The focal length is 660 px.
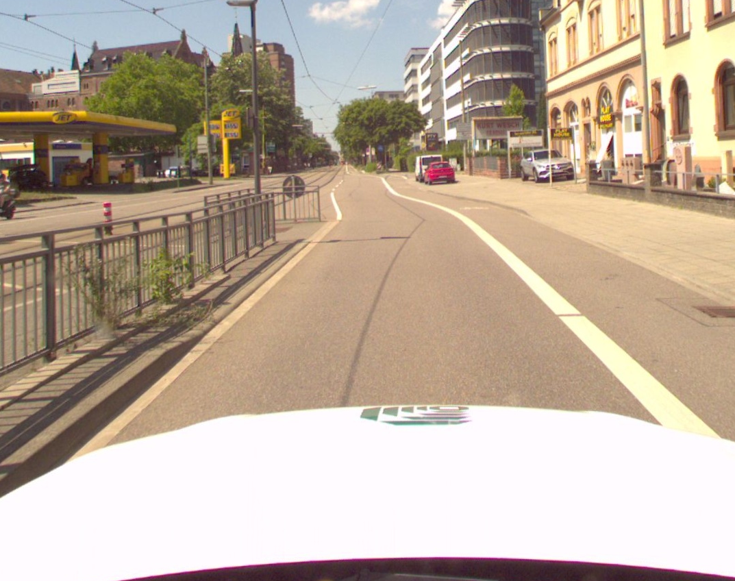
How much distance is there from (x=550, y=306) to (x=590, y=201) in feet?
45.3

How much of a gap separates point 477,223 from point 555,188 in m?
12.1

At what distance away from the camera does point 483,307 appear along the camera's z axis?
6.79m

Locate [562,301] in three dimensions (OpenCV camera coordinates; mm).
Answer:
(2058, 100, 7006)

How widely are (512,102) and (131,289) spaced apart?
68.5 m

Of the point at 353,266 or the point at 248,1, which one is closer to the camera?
the point at 353,266

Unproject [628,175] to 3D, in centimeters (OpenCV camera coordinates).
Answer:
(859, -365, 2099)

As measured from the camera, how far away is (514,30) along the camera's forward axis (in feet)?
232

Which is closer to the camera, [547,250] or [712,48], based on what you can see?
[547,250]

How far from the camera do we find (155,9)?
15126 millimetres

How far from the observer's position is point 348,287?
318 inches

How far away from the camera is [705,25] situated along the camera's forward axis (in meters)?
18.5

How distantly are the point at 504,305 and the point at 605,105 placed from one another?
2533 centimetres

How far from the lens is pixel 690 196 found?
14.5 m

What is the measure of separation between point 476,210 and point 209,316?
14490mm

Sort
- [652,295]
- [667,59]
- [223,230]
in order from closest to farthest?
[652,295] → [223,230] → [667,59]

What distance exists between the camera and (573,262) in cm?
952

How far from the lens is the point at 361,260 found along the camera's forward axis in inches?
400

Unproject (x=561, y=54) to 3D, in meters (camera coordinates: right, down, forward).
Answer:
(10.91, -12.86, 34.84)

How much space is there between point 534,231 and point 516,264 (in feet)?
14.5

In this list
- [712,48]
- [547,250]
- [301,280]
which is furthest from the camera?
[712,48]

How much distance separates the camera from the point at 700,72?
19259 millimetres

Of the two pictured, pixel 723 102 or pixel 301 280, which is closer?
pixel 301 280
